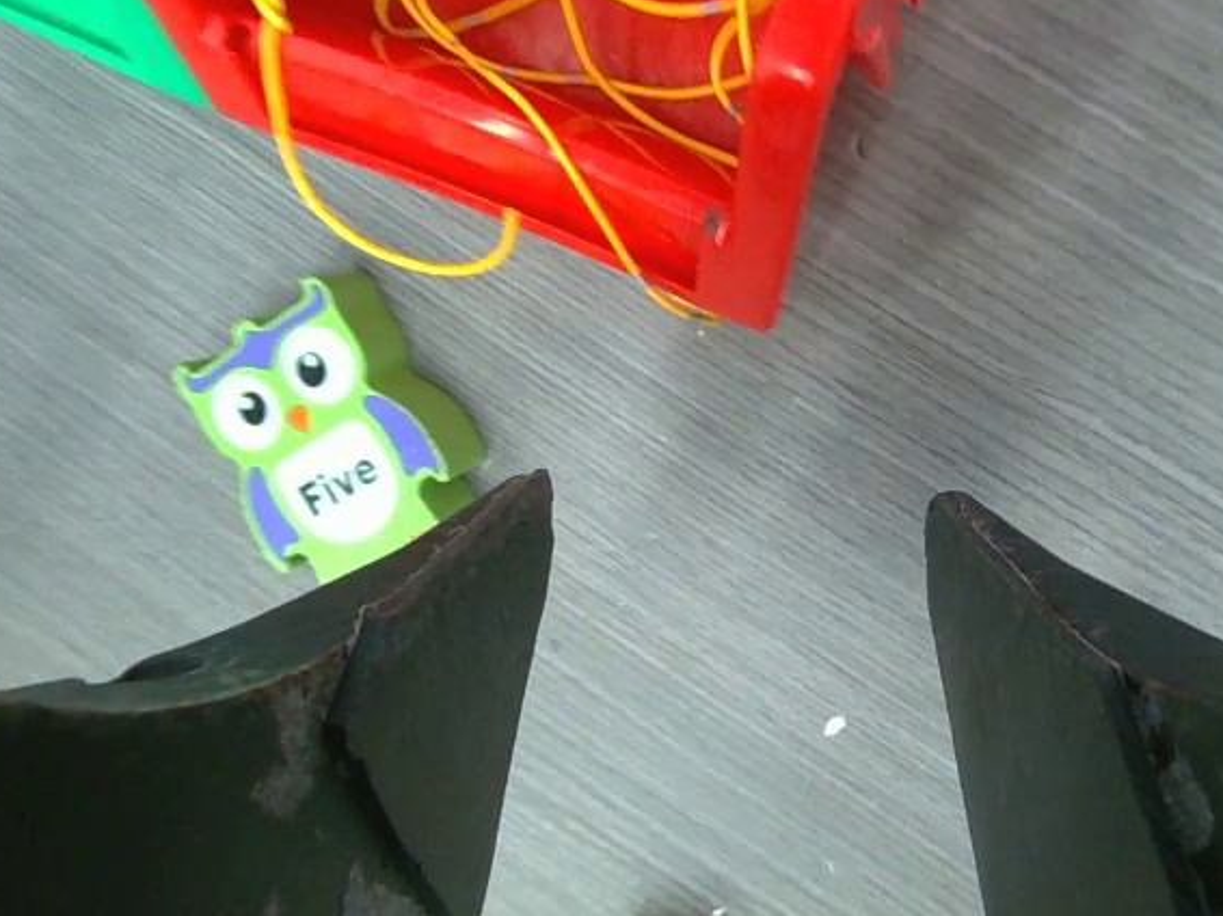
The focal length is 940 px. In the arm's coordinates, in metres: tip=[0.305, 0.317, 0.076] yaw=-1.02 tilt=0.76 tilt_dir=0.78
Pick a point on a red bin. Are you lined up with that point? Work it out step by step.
Red bin: pixel (394, 106)
Going straight down, the gripper lands at: (795, 440)
Offset right in the picture: about -0.063 m
Offset up in the picture: about 0.065 m
Picture right, in the arm's axes = (cos(yaw), sin(yaw)) = (cos(-1.02), sin(-1.02)) = (0.523, -0.852)
Picture up, in the arm's axes = (-sin(yaw), cos(yaw)) = (0.852, 0.523)
Move = offset right * picture right + offset up * picture up = -0.063 * (0.523, -0.852) + 0.065 * (0.852, 0.523) = (0.022, 0.088) m
Goal = tip + move = (0.305, 0.317) + (0.022, 0.088) = (0.327, 0.405) m
Distance to move = sqrt(0.022^2 + 0.088^2) = 0.091 m
Lined up (within 0.02 m)? 0.091 >= 0.02, so no
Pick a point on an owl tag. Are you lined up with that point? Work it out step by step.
Owl tag: pixel (348, 439)
Going straight down, the gripper lands at: (795, 440)
Offset right in the picture: about -0.097 m
Offset up in the picture: about -0.001 m
Picture right, in the arm's axes = (cos(yaw), sin(yaw)) = (cos(-1.02), sin(-1.02)) = (0.523, -0.852)
Picture up, in the arm's axes = (-sin(yaw), cos(yaw)) = (0.852, 0.523)
Move = offset right * picture right + offset up * picture up = -0.097 * (0.523, -0.852) + (-0.001) * (0.852, 0.523) = (-0.052, 0.082) m
Goal = tip + move = (0.305, 0.317) + (-0.052, 0.082) = (0.253, 0.399) m
Distance to move = sqrt((-0.052)^2 + 0.082^2) = 0.097 m
Lined up (within 0.02 m)? 0.097 >= 0.02, so no
